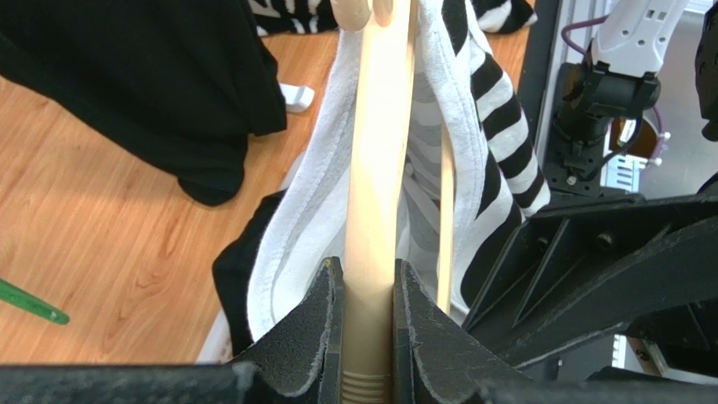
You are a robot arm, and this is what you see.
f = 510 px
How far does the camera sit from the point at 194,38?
Roughly 486 millimeters.
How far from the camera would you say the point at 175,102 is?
Roughly 530 millimeters.
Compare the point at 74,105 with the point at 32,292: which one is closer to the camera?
The point at 74,105.
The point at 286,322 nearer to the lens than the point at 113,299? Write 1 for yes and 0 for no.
1
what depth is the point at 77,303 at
Roughly 580 millimeters.
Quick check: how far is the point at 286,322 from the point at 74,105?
Roughly 499 millimeters.
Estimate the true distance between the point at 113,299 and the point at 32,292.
Roughly 96 millimeters.
